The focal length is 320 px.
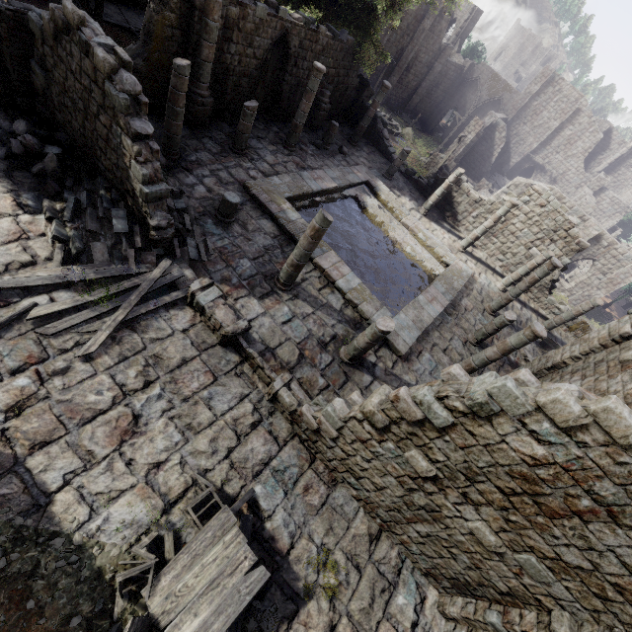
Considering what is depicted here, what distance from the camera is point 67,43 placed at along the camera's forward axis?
24.9 ft

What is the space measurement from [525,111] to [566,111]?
4440 millimetres

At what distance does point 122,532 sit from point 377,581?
19.0ft

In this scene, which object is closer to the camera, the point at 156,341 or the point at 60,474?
the point at 60,474

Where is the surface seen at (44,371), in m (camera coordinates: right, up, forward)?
(-5.78, -1.19, 6.74)

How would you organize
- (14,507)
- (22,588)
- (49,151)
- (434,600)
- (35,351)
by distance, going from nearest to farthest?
(22,588), (14,507), (35,351), (434,600), (49,151)

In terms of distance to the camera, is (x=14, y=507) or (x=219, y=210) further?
(x=219, y=210)

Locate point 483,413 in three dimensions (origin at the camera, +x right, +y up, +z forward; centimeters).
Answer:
(261, -152, 492)

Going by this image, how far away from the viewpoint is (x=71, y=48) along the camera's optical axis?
24.8ft

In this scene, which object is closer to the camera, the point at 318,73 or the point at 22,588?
the point at 22,588

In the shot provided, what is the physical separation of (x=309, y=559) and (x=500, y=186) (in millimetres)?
45448

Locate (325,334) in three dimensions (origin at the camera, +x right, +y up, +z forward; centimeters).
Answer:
(33, -64, 1109)

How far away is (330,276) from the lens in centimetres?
1244

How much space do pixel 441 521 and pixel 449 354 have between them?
8327mm

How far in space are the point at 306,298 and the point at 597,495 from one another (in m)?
8.91

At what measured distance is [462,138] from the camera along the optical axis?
93.2ft

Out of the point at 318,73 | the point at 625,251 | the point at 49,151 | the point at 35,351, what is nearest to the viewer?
the point at 35,351

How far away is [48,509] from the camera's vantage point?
570 cm

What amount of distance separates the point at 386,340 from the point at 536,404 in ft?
25.3

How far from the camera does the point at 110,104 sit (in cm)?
759

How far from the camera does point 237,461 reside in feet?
24.9

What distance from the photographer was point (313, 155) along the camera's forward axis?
59.2 ft

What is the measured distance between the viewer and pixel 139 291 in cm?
845
